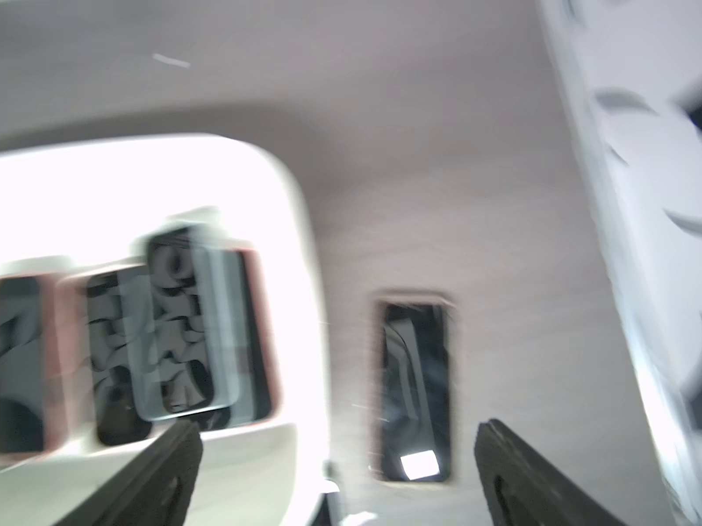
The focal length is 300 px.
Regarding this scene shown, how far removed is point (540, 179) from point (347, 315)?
22.2 centimetres

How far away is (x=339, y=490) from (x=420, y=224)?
23.3cm

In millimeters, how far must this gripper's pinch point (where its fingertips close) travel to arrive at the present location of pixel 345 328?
173

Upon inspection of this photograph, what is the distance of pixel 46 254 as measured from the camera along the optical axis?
0.926 ft

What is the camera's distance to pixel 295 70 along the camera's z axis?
301 mm

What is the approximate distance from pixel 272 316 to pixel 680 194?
407 millimetres

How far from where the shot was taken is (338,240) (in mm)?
278

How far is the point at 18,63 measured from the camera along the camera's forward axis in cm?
31.2

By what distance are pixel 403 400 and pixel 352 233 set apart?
5.82 inches

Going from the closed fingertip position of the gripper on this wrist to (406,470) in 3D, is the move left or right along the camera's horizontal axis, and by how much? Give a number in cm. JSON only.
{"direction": "right", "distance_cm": 4.8}

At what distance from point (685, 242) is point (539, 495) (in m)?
0.36

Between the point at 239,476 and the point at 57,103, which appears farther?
the point at 57,103

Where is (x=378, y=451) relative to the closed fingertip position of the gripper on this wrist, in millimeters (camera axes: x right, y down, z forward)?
(24, 103, 163)

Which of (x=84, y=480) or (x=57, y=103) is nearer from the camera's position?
(x=84, y=480)

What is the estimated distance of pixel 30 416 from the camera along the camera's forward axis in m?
0.25

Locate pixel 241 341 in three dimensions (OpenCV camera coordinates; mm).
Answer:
(-94, 63, 251)

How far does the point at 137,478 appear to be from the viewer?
2.59 inches

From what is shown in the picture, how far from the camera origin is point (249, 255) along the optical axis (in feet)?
0.88

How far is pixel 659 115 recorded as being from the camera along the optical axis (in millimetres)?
296

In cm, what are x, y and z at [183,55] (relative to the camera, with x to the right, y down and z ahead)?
(-17.5, -20.3, 30.7)

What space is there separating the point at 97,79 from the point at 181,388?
31.0 cm

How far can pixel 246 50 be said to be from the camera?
12.02 inches

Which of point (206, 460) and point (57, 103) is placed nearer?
point (206, 460)

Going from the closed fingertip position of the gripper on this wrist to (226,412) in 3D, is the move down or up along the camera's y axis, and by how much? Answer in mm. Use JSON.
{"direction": "down", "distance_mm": 65}

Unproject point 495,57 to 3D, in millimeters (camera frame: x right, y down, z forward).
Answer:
(145, -193, 300)
